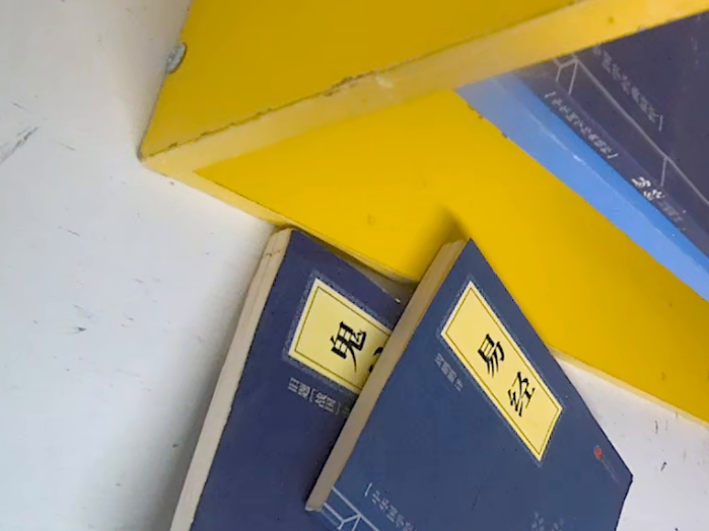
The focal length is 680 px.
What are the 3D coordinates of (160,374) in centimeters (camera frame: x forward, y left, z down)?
(25.4, 6.1, 3.4)

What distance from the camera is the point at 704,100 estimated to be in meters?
0.21

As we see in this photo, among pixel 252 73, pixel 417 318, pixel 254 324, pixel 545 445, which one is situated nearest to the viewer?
pixel 252 73

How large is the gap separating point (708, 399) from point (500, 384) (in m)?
0.30

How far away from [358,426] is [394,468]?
0.02m

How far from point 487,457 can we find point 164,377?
142 mm

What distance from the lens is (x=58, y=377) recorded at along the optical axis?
9.23 inches

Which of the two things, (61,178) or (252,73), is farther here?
(61,178)

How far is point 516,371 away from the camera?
12.88 inches

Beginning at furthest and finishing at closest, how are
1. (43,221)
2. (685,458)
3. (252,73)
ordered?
(685,458) → (43,221) → (252,73)

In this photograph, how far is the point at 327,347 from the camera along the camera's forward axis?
0.28 m

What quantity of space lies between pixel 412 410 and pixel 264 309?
71mm

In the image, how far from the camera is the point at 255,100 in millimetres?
202

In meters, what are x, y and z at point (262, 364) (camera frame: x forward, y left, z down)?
(0.255, 0.029, 0.032)

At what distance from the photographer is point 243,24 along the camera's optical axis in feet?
0.74

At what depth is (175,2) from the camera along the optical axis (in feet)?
0.87

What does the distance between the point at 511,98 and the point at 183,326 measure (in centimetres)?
15.0

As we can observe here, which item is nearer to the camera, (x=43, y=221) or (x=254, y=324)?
(x=43, y=221)

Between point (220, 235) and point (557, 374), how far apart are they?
0.18 metres

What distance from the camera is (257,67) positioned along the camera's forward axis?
20.8 cm

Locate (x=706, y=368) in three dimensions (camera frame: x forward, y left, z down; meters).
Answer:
(0.518, -0.291, 0.081)

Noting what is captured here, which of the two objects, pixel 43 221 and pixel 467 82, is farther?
pixel 43 221

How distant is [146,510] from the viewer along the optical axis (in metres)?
0.25
